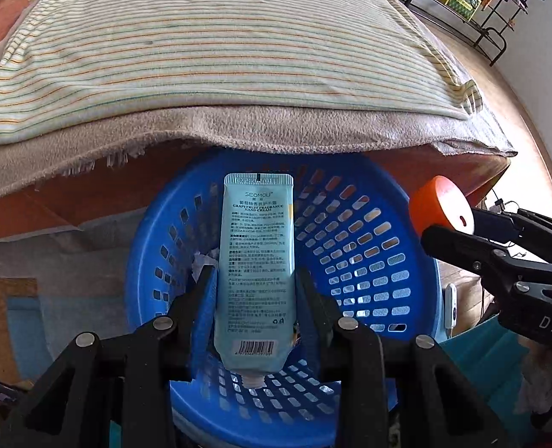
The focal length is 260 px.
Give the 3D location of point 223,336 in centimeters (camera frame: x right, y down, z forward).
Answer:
(-2.1, 4.6, 9.9)

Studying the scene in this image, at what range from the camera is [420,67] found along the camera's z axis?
222mm

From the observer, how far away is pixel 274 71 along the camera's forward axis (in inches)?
5.86

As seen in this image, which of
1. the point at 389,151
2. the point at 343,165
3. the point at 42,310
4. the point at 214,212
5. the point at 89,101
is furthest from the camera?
the point at 42,310

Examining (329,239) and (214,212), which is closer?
(214,212)

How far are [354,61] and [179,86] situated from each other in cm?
14.5

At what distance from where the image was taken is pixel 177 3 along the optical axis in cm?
15.2

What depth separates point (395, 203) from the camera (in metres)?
0.222

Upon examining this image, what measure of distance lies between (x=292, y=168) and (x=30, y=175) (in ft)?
0.682

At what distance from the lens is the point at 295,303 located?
0.103m

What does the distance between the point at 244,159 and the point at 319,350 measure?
0.522 ft

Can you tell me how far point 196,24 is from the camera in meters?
0.148

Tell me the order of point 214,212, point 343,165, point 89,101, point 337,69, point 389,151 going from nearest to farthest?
point 89,101
point 337,69
point 389,151
point 343,165
point 214,212

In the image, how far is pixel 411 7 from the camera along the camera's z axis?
130.2cm

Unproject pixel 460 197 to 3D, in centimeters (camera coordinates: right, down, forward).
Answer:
(12.0, -1.4, 13.8)

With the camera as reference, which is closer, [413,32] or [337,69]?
[337,69]

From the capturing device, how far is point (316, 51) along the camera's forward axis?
0.558 feet

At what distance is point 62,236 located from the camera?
321mm

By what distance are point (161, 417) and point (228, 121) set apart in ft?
0.416

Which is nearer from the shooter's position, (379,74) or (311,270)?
(379,74)

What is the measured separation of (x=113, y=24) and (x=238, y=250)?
19.7 centimetres

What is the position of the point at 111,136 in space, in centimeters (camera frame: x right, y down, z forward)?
(-8.0, -4.2, 10.5)

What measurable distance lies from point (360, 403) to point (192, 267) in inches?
11.43
